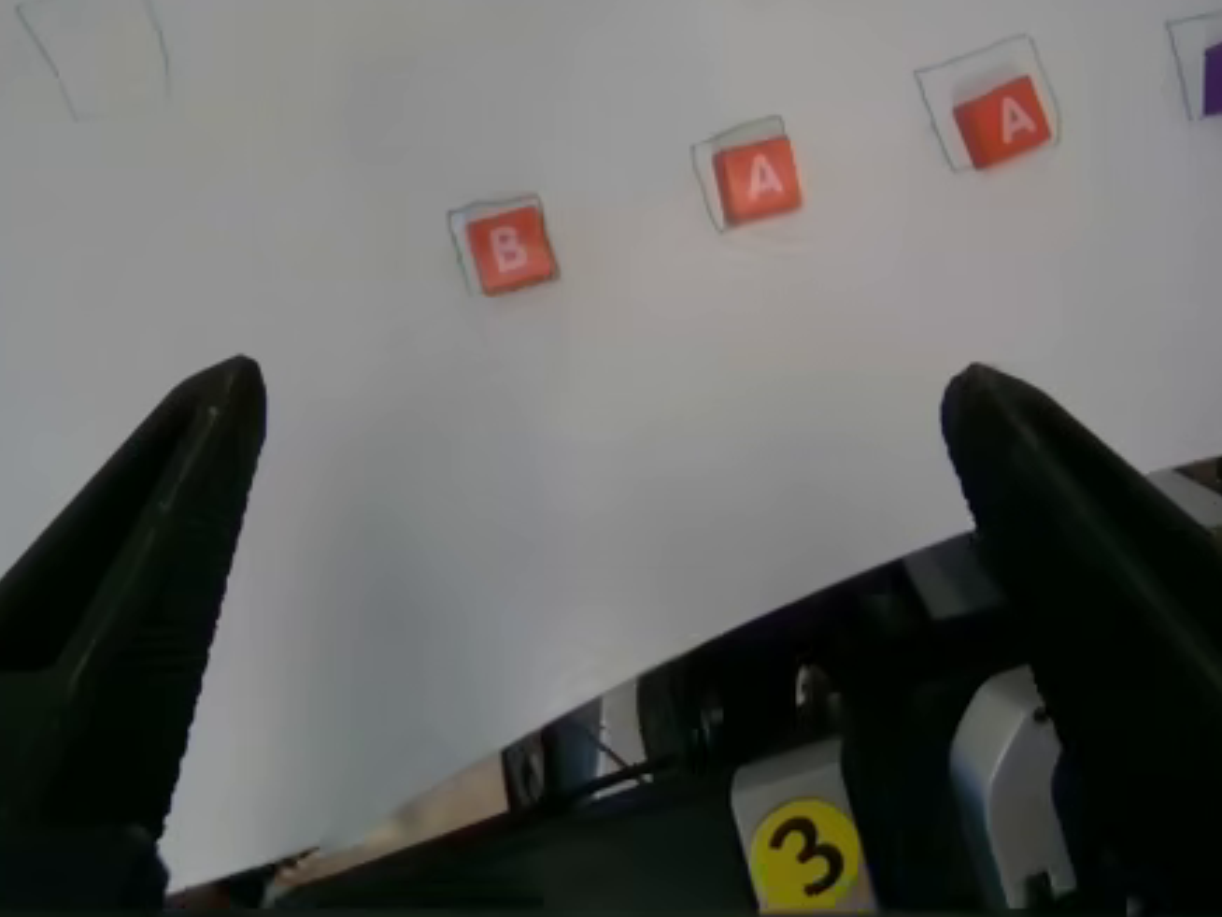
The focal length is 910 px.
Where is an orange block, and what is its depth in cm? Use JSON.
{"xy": [1001, 119], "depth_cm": 38.7}
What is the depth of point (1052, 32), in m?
0.40
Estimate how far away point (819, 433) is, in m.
0.40
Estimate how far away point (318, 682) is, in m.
0.39
